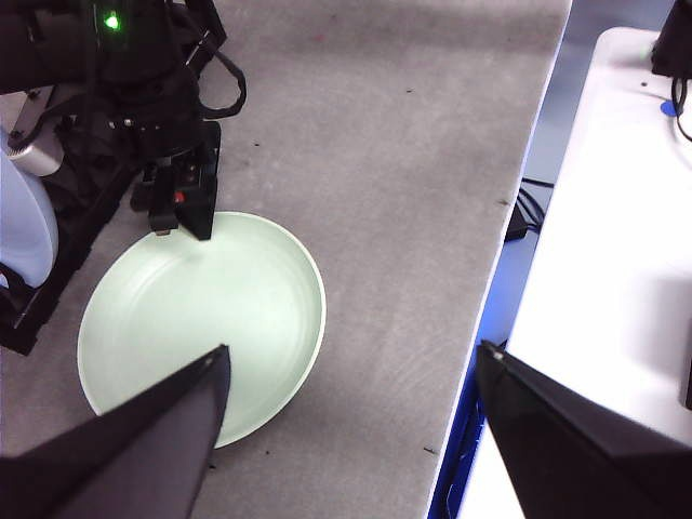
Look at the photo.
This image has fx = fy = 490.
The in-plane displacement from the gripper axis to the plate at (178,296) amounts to 0.151 m to the left and 0.106 m down.
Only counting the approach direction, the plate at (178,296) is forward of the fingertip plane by 0.270 m.
